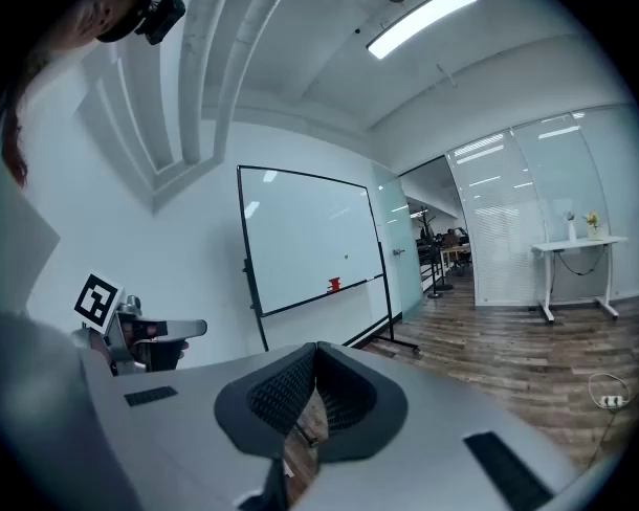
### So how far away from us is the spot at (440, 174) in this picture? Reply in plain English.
The distance from the camera to the spot at (440, 174) is 215.7 cm.

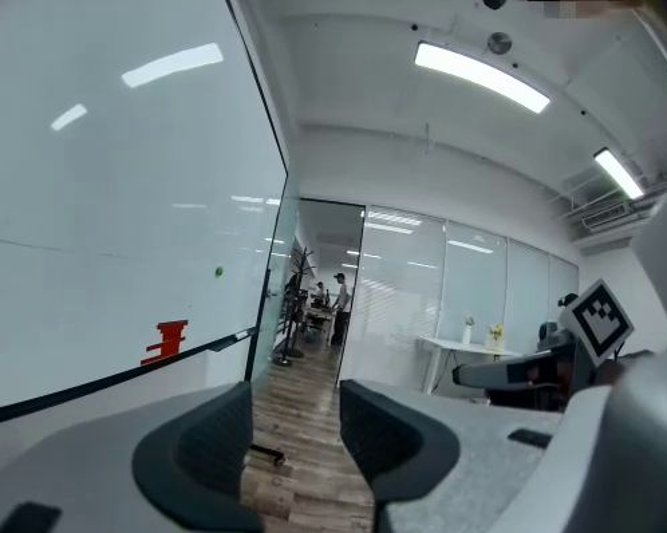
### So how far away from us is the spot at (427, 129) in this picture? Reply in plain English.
The distance from the camera to the spot at (427, 129) is 237.4 cm.

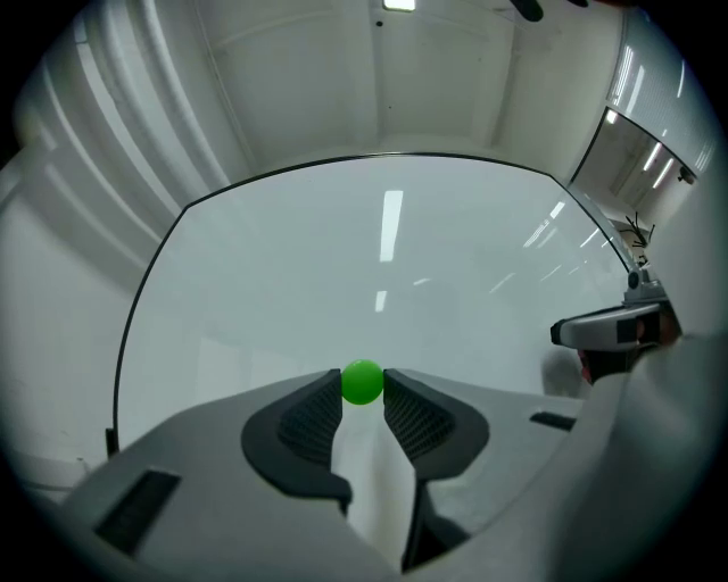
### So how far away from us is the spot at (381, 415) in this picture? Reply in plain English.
The distance from the camera to the spot at (381, 415) is 12.0 cm.

